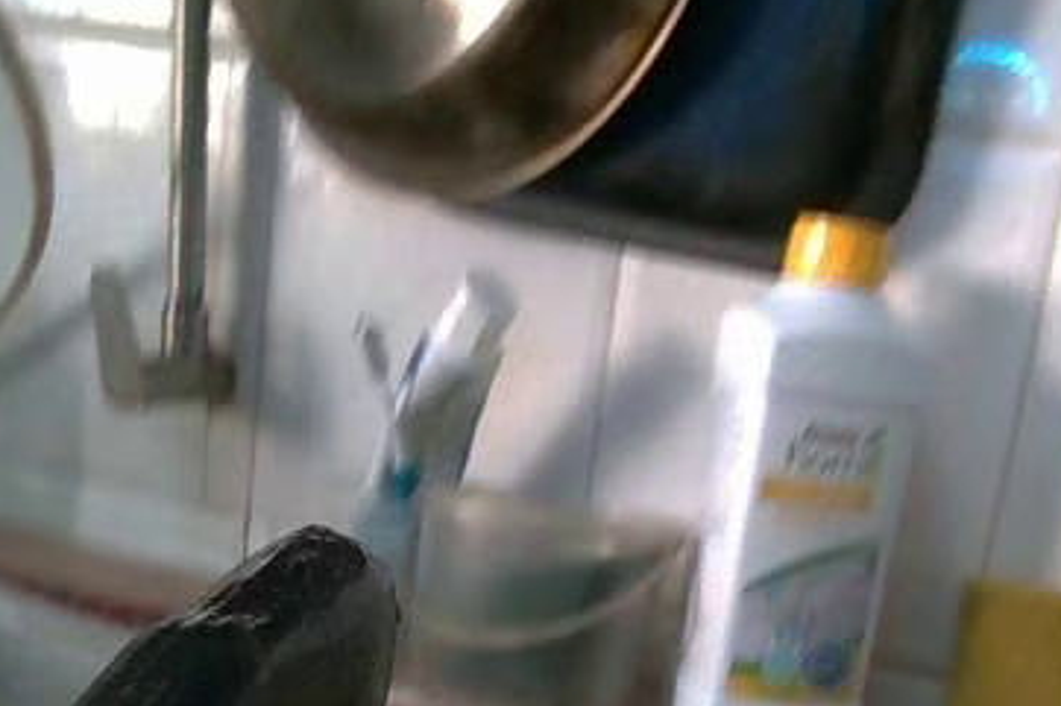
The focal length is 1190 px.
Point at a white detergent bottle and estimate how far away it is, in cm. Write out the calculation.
Location: (792, 531)
Endpoints: (709, 495), (898, 519)
Size in pixels = sqrt((898 - 709)^2 + (519 - 495)^2) = 191 px
Physical size: about 7.4 cm
Distance from the camera = focal length * physical size / size in pixels = 1190 * 7.4 / 191 = 46.1 cm
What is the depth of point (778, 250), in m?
0.499
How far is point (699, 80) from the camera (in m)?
0.469
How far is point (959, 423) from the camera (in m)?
0.515
